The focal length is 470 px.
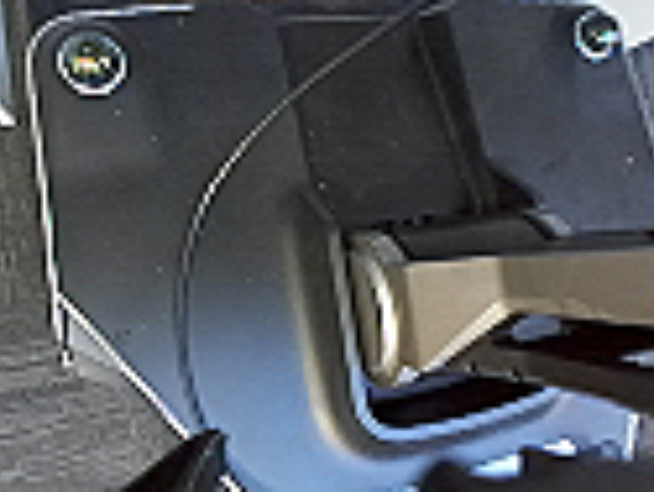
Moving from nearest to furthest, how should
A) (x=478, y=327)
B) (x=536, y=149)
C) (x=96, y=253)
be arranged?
(x=478, y=327) → (x=96, y=253) → (x=536, y=149)

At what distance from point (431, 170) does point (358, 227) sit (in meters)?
0.112

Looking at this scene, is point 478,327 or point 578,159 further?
point 578,159

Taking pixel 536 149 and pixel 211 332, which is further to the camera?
pixel 536 149

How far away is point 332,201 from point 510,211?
0.525 feet

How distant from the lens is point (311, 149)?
48.1 cm

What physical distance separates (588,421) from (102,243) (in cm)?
49.1

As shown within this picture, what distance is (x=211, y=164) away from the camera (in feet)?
1.358

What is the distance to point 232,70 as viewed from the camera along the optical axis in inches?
17.27

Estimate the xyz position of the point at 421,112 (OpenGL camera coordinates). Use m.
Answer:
(0.102, 0.147, -0.536)

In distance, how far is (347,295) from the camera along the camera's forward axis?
0.389 meters

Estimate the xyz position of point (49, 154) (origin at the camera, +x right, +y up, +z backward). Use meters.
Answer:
(-0.230, 0.076, -0.370)

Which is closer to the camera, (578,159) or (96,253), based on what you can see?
(96,253)

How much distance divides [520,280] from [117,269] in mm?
296

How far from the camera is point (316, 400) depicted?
0.396m

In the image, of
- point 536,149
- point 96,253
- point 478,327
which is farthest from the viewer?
point 536,149

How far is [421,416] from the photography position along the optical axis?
16.78 inches

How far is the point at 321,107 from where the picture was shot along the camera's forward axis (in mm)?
501

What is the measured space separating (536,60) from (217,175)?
15.33 inches

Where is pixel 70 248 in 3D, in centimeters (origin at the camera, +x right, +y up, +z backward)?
(-20.8, -0.2, -36.3)

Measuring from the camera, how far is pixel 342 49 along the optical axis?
1.744ft

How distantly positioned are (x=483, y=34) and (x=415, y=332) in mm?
381

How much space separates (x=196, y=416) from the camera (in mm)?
369
